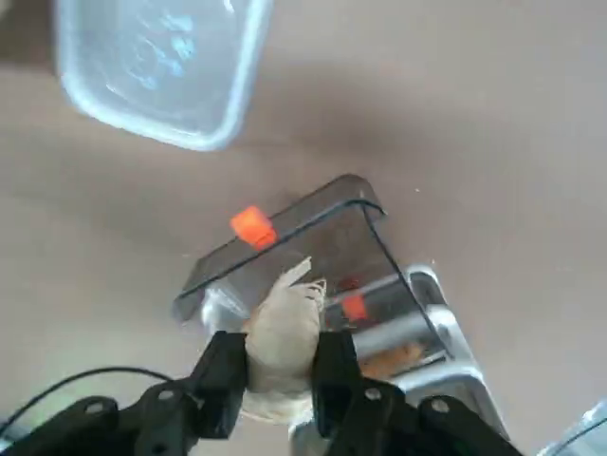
Report the depth value at the spot at pixel (x=442, y=42). (in cm) A rough figure will do. Don't use digits.
Answer: Twenty-two centimetres
Tell me the distance from the camera to the spot at pixel (x=242, y=128). (in cm) A rough figure will do. Don't use digits.
Answer: Twenty-five centimetres
Which is farther away in this picture, the spot at pixel (x=573, y=345) or the spot at pixel (x=174, y=132)?
Answer: The spot at pixel (x=573, y=345)
